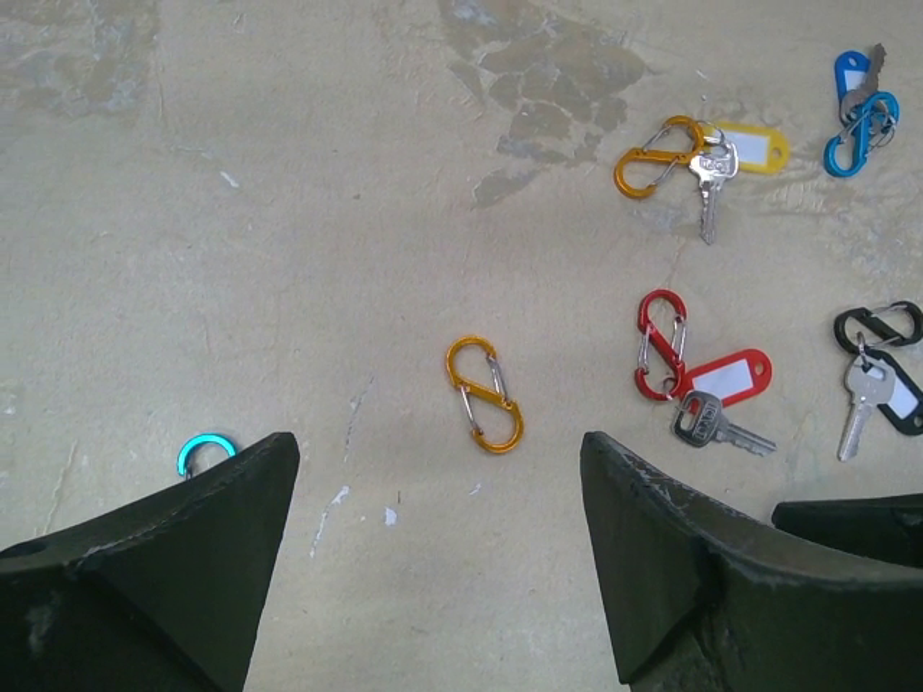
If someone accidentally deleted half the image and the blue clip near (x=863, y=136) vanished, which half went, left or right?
Right
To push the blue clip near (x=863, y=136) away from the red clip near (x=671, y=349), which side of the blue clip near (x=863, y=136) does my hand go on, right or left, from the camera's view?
Left
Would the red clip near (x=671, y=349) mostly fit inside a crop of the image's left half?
No
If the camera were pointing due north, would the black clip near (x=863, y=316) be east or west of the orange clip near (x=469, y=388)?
East
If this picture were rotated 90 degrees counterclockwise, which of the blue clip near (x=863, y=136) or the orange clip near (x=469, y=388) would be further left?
The blue clip
